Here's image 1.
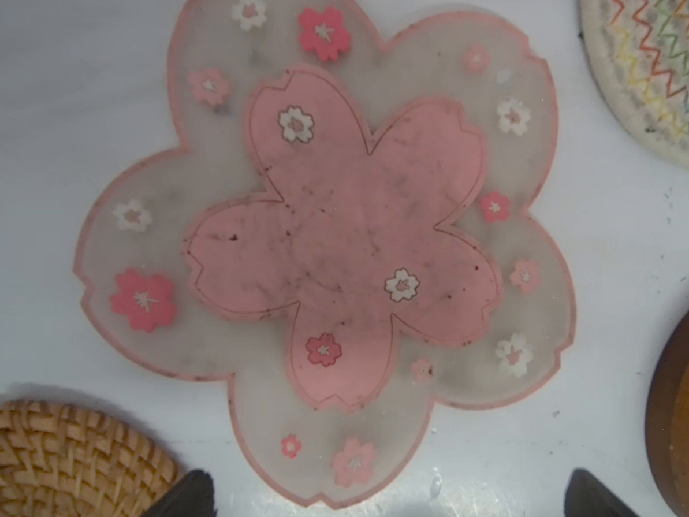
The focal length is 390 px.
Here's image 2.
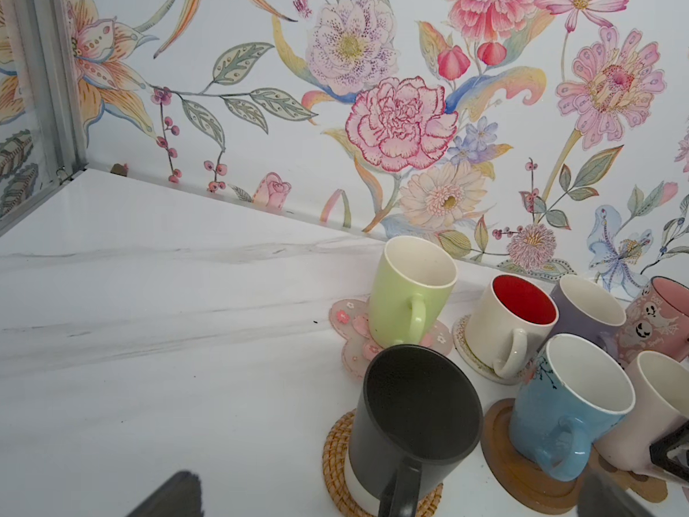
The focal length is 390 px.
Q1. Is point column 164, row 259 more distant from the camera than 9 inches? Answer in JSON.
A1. {"result": true}

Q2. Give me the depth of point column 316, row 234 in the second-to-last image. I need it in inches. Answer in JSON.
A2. {"result_in": 5.1}

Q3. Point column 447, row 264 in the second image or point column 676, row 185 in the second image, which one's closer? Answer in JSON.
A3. {"result": "point column 447, row 264 in the second image"}

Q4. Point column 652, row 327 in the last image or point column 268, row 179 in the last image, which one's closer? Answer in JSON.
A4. {"result": "point column 652, row 327 in the last image"}

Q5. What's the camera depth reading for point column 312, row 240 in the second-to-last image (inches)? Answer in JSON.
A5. {"result_in": 5.1}

